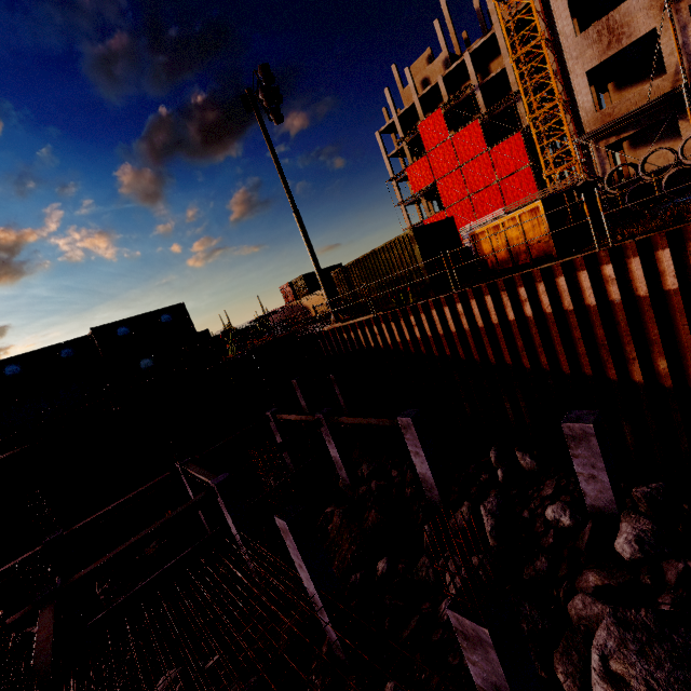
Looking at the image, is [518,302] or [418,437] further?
[418,437]

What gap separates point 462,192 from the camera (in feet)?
155

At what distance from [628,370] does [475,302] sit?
13.8ft

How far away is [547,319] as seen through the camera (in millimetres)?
9523

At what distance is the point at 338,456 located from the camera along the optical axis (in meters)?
15.3

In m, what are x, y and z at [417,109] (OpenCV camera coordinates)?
(10.25, -33.67, 49.31)

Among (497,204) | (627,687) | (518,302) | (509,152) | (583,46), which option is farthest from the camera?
(497,204)

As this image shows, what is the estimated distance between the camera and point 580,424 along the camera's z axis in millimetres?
7469

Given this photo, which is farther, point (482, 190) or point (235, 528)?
point (482, 190)

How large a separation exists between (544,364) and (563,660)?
660 centimetres

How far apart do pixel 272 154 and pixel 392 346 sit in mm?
10510

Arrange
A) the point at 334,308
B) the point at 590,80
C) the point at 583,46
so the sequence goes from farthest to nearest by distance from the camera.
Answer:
the point at 590,80 > the point at 583,46 > the point at 334,308

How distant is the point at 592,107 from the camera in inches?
746

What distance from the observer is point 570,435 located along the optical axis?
303 inches

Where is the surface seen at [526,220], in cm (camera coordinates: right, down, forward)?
(485, -334, 927)

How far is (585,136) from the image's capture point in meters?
17.5

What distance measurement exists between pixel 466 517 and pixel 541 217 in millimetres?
8783

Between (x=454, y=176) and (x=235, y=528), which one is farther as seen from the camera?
(x=454, y=176)

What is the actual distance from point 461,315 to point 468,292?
83 cm

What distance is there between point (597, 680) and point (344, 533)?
9.13 m

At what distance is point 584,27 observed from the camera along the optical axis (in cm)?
2239

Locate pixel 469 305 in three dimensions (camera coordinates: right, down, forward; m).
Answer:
(3.98, -1.30, 11.11)
